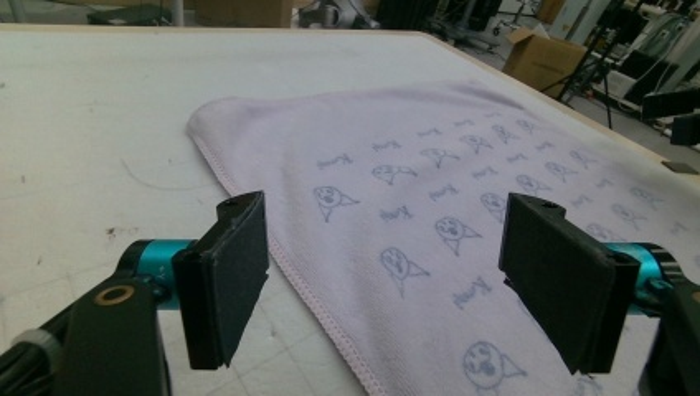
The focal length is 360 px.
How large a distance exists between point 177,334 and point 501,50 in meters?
3.854

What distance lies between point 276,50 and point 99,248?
0.951 feet

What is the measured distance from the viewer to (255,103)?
0.282 m

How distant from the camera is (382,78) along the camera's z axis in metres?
0.388

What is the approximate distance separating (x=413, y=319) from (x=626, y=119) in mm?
3282

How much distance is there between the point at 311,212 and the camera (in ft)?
0.665

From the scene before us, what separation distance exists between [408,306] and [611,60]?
345.8 cm

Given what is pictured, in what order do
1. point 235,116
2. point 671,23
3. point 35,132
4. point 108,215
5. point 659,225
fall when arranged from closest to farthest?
point 108,215
point 35,132
point 235,116
point 659,225
point 671,23

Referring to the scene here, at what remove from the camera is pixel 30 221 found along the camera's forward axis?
0.156 m

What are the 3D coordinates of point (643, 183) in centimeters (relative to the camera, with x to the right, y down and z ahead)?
(28.1, -1.3, 34.1)

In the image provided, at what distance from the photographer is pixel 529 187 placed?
0.282 metres

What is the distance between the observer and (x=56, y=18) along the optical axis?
1.722 meters

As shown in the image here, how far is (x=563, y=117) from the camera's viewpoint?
435 mm

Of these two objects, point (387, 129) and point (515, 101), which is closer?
point (387, 129)

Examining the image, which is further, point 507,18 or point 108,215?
point 507,18

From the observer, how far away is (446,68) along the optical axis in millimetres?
470

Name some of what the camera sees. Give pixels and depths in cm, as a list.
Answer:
- stitched hem [304,287]: 16.4 cm

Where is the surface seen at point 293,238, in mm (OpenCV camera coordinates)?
(-29, 21, 185)
